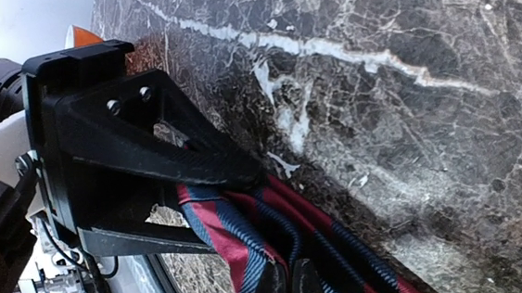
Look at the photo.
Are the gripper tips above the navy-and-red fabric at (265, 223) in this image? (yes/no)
No

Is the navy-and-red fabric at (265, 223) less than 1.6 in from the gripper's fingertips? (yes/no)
Yes

